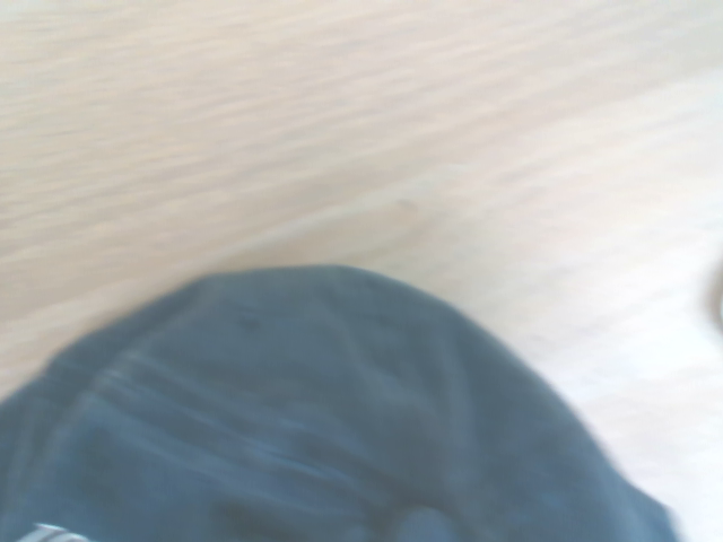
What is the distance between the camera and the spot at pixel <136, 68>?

221 millimeters.

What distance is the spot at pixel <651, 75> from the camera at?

248 millimeters.

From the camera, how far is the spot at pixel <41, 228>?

217 millimeters.

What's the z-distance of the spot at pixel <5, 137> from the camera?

217 millimeters.

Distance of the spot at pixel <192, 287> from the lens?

221 millimeters.

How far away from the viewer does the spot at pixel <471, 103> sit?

228 millimeters.

